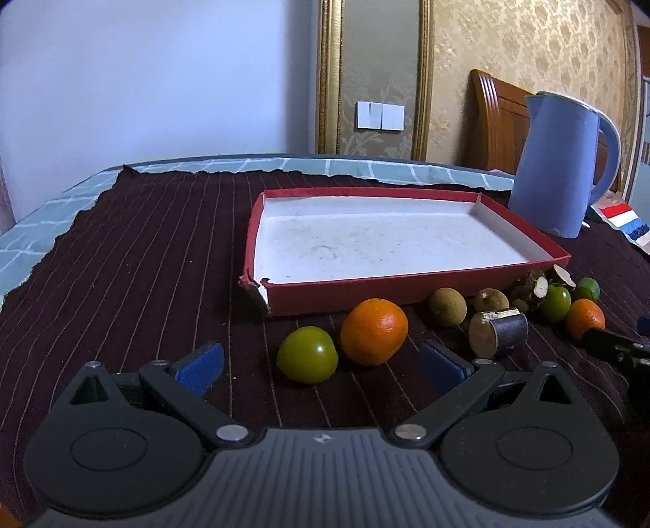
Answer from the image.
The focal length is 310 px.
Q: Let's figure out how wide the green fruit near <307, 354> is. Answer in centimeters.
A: 3.4 cm
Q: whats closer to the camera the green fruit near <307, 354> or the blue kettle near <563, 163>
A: The green fruit
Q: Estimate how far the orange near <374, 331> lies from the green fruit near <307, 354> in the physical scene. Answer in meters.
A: 0.039 m
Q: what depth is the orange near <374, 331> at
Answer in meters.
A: 0.165 m
